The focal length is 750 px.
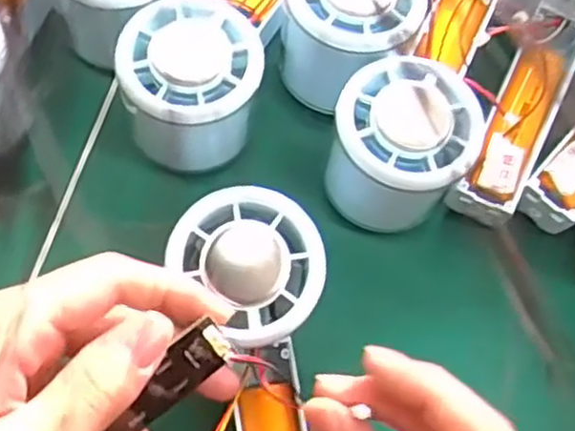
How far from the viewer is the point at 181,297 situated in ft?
0.821

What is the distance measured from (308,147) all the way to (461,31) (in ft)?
0.285

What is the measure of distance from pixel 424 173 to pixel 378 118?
2.8 centimetres

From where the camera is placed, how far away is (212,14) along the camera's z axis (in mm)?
303

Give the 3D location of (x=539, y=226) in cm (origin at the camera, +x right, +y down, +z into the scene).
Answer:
(11.5, 0.5, 34.4)

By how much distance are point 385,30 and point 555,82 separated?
0.085 meters

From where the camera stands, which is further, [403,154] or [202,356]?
[403,154]

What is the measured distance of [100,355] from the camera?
232 millimetres

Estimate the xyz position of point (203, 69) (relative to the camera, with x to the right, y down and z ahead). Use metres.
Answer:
(-0.033, -0.058, 0.296)

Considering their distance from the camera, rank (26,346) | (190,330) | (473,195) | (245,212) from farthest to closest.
(473,195) → (245,212) → (190,330) → (26,346)

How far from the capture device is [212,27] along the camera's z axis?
0.992 ft

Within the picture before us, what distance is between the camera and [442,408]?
223 mm

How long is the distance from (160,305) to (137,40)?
114 millimetres

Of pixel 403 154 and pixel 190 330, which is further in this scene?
pixel 403 154

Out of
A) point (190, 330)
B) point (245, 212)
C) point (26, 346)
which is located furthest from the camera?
point (245, 212)

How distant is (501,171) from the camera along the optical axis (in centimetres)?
31.8

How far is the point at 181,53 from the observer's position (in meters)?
0.297

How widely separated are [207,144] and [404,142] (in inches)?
3.74

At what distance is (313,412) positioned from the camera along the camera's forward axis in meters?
0.242

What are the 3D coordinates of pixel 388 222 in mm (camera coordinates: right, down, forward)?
(45, 3, 336)

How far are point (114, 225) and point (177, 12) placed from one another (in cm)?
10.4

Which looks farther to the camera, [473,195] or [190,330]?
[473,195]

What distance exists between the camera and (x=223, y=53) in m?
0.299
